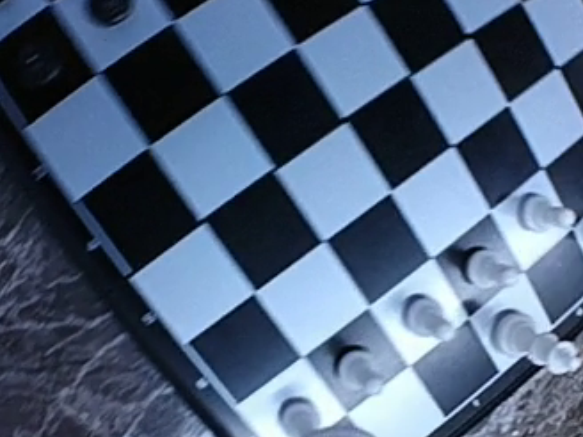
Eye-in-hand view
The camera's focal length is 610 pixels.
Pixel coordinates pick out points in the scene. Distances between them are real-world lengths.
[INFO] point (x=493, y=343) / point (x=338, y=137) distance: 11 centimetres.
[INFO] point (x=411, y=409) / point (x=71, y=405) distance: 14 centimetres.
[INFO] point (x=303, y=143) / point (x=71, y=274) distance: 10 centimetres.
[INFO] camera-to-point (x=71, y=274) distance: 22 centimetres.
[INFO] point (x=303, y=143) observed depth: 22 centimetres.
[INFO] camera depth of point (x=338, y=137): 22 centimetres.
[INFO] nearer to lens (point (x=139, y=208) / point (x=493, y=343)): Point (x=139, y=208).
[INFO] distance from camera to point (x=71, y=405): 23 centimetres.
